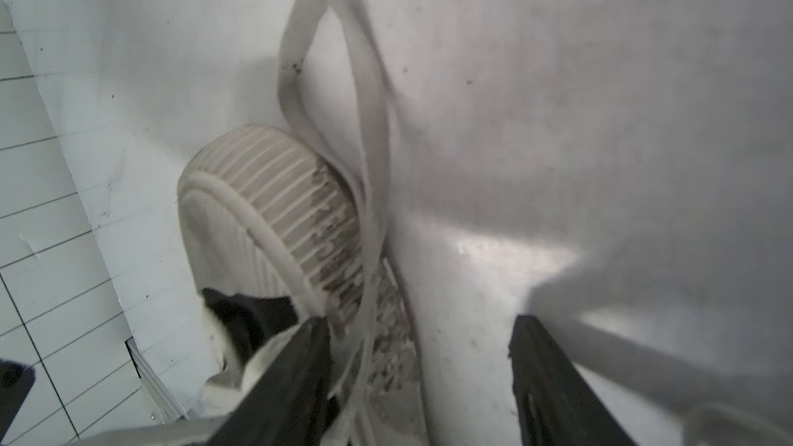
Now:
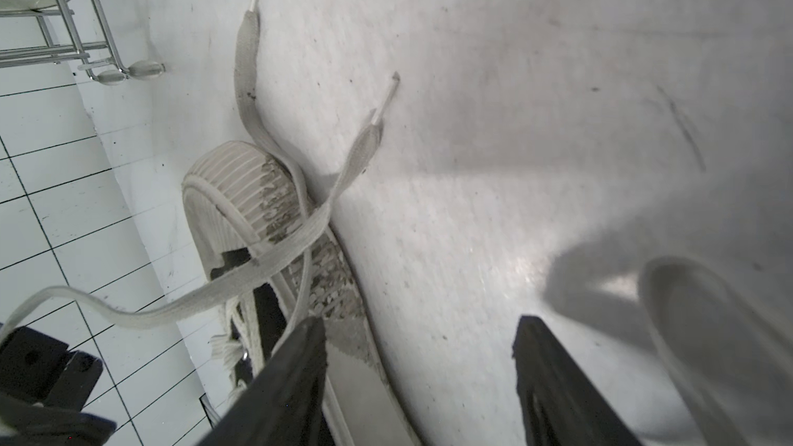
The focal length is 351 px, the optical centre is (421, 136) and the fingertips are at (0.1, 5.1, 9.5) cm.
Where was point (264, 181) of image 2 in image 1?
[316, 198]
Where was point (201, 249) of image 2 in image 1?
[197, 261]
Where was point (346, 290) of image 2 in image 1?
[405, 350]
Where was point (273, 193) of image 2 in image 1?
[328, 217]
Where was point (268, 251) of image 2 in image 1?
[325, 309]
